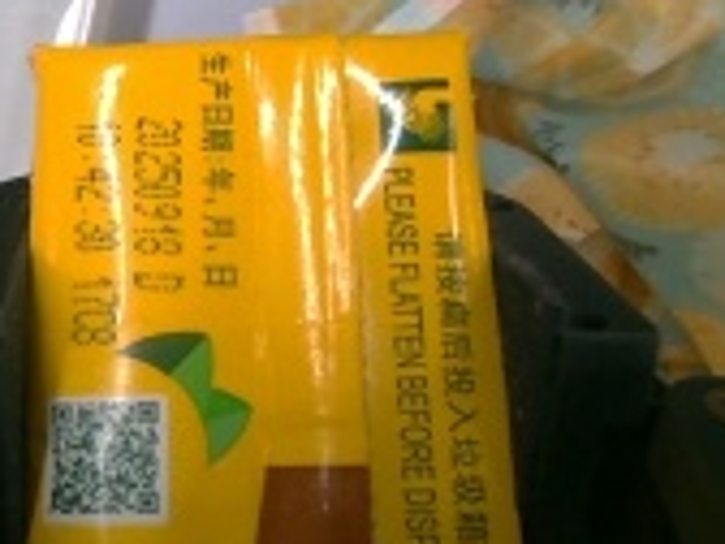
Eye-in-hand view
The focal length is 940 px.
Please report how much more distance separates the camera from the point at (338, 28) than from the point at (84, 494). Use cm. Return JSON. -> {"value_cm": 12.8}
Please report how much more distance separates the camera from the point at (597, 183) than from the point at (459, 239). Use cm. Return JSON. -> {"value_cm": 14.8}
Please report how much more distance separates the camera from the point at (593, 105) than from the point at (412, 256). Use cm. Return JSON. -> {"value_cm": 16.7}
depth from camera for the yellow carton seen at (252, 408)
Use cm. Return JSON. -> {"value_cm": 8.7}
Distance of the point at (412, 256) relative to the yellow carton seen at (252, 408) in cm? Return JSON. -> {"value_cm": 2.2}
